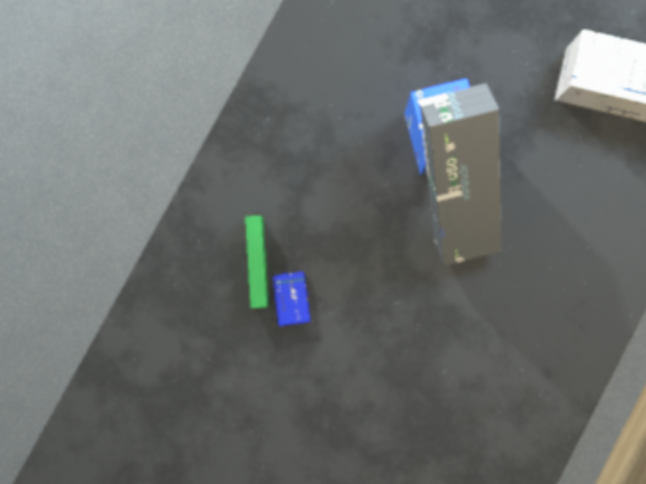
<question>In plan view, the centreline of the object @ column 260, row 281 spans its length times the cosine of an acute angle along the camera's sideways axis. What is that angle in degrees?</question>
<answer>86°</answer>
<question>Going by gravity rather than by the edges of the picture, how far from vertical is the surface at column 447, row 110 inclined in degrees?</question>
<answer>53°</answer>
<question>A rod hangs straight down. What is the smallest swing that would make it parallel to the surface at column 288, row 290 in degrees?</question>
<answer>90°</answer>
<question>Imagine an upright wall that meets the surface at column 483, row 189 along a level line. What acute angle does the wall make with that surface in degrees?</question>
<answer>37°</answer>
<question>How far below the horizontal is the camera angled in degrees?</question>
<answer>86°</answer>
